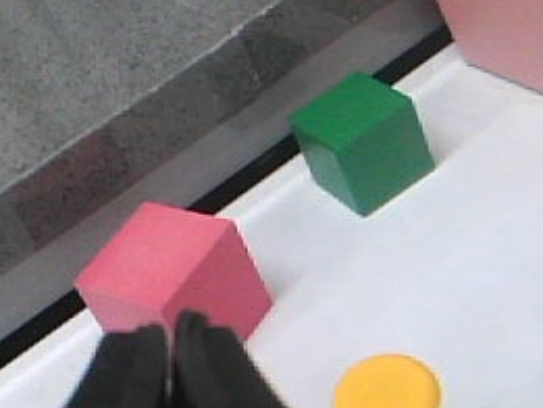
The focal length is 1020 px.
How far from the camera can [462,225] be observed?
51.3cm

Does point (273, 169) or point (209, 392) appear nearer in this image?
point (209, 392)

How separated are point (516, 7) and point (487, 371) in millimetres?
189

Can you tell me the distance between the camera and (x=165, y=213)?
50.4 centimetres

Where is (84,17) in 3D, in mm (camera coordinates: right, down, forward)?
(-117, -117, 629)

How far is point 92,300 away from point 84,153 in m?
0.079

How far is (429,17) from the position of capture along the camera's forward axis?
0.615 m

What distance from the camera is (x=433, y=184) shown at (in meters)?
0.542

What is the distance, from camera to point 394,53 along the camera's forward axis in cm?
61.1

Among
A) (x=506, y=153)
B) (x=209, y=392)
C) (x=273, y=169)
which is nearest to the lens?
(x=209, y=392)

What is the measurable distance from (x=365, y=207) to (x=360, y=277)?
0.045 metres

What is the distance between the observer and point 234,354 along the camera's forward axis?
11.1 centimetres

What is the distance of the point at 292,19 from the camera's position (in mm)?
559

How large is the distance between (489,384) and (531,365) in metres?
0.019

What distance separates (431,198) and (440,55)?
129 millimetres

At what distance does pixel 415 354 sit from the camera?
1.522 feet

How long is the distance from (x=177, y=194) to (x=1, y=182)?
0.337 ft

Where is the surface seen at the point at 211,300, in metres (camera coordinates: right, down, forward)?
(-0.028, 0.045, 0.478)

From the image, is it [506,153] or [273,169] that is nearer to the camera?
[506,153]

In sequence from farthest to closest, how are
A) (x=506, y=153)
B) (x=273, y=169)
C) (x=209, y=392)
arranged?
(x=273, y=169), (x=506, y=153), (x=209, y=392)

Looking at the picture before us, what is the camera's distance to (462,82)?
59.9 centimetres

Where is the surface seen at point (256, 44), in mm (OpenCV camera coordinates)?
(-8, -86, 552)

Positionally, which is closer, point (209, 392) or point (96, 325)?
point (209, 392)
